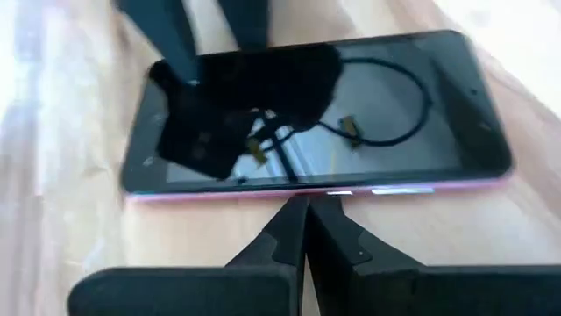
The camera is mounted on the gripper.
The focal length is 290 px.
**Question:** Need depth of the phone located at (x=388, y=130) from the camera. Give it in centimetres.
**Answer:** 10.5

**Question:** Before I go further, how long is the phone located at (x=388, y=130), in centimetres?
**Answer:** 14.7

